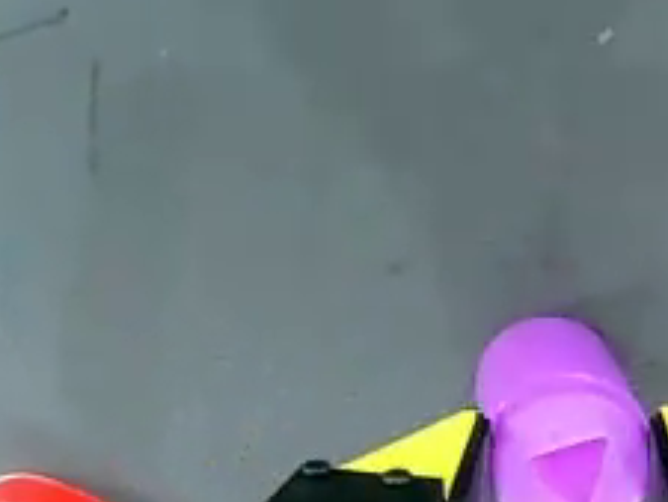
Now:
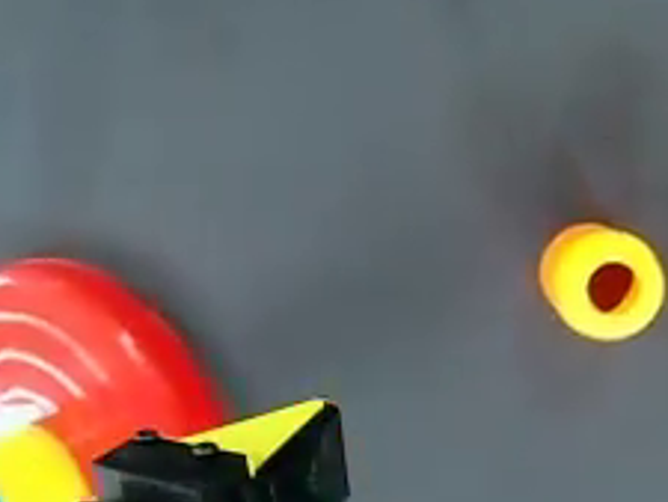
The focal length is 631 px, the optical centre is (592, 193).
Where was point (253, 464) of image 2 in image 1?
on the gripper
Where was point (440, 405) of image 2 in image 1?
out of view
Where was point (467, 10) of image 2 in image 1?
[664, 380]
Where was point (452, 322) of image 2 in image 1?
out of view
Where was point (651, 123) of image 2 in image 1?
out of view
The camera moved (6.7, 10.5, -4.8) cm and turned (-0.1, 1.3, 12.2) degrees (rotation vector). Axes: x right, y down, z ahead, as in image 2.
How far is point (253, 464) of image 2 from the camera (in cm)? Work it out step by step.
Match in image 1: it moves with the camera, so can't triangulate
Depth ≈ 7.4 cm
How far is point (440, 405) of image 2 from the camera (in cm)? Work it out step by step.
Match in image 1: out of view, so can't triangulate
Depth ≈ 19.8 cm
